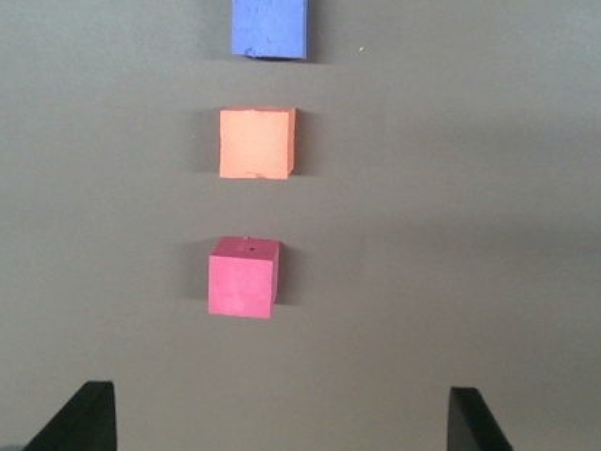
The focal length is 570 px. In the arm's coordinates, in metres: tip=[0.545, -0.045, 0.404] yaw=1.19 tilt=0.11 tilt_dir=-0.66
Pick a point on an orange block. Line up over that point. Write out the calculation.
Orange block: pixel (257, 136)
Spot straight below the gripper: (320, 185)
Offset right in the picture ~ -0.053 m
Offset up in the picture ~ 0.055 m
Picture right, in the arm's axes = (cos(yaw), sin(yaw)) = (cos(1.19), sin(1.19)) = (0.372, 0.928)
Picture up, in the arm's axes = (-sin(yaw), cos(yaw)) = (-0.928, 0.372)
Move = offset right * picture right + offset up * picture up = -0.053 * (0.372, 0.928) + 0.055 * (-0.928, 0.372) = (-0.071, -0.029) m
Target = tip + move = (0.545, -0.045) + (-0.071, -0.029) = (0.474, -0.074) m
Length of the move = sqrt((-0.071)**2 + (-0.029)**2) = 0.077 m
Lined up before the move (within 0.02 m)? 0.077 >= 0.02, so no
